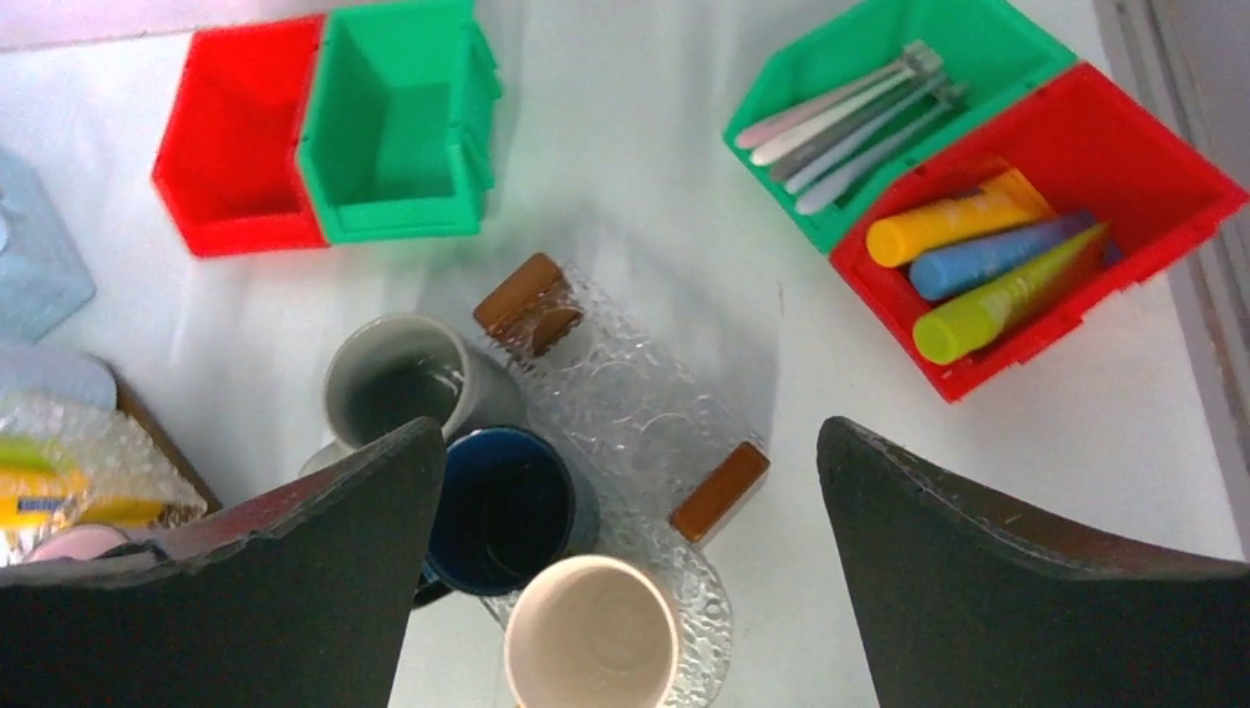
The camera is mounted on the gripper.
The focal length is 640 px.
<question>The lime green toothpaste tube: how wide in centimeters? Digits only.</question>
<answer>2.6</answer>
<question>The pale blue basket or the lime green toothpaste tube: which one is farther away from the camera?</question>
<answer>pale blue basket</answer>
